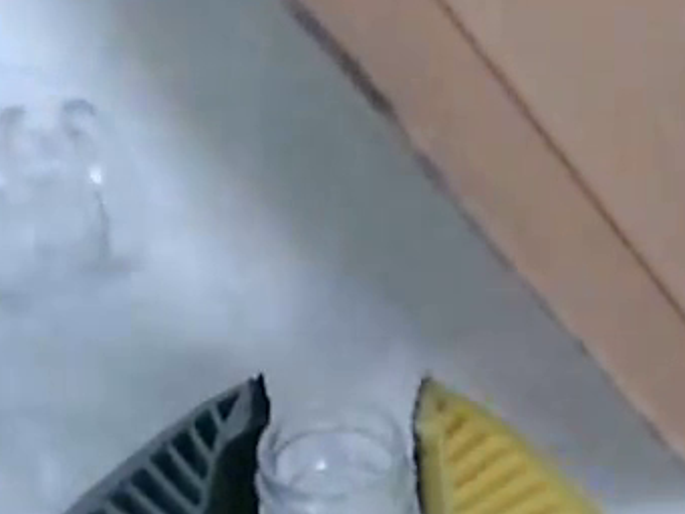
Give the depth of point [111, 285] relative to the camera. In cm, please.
12.6 cm.
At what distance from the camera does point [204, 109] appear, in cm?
11.5 cm.
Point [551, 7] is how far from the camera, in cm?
10.7 cm.
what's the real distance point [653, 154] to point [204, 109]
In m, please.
0.058 m.
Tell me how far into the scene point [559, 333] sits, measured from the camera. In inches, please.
5.2 in.
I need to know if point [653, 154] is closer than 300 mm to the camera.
Yes.
